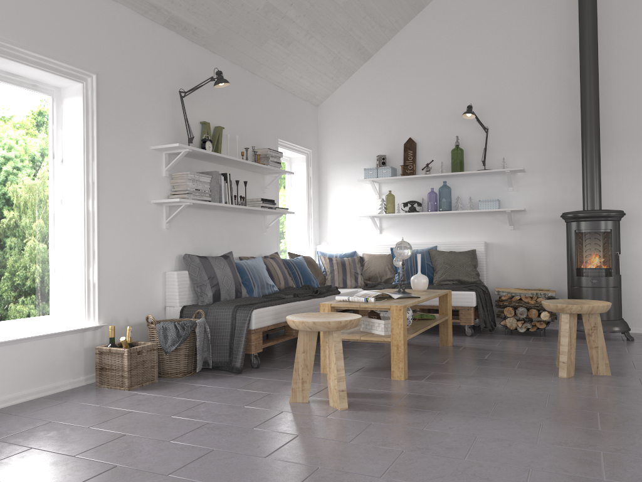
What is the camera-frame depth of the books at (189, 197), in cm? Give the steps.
Opposite edges: (168, 198), (211, 198)
True size parallel to the image plane ~ 34.4 cm
Size in pixels = 211 - 168 = 43 px
Focal length ~ 560 px
Distance from the camera = focal length * true size / size in pixels = 560 * 34.4 / 43 = 448.0 cm
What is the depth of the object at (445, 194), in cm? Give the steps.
Opposite edges: (444, 180), (445, 211)
True size parallel to the image plane ~ 33.0 cm
Size in pixels = sqrt((445 - 444)**2 + (211 - 180)**2) = 31 px
Distance from the camera = focal length * true size / size in pixels = 560 * 33.0 / 31 = 596.1 cm
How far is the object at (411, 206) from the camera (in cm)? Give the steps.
Opposite edges: (402, 206), (422, 205)
True size parallel to the image plane ~ 22.2 cm
Size in pixels = sqrt((422 - 402)**2 + (206 - 205)**2) = 20 px
Distance from the camera = focal length * true size / size in pixels = 560 * 22.2 / 20 = 621.6 cm
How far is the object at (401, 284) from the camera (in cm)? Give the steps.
Opposite edges: (398, 256), (402, 293)
True size parallel to the image plane ~ 32.0 cm
Size in pixels = sqrt((402 - 398)**2 + (293 - 256)**2) = 37 px
Distance from the camera = focal length * true size / size in pixels = 560 * 32.0 / 37 = 484.3 cm
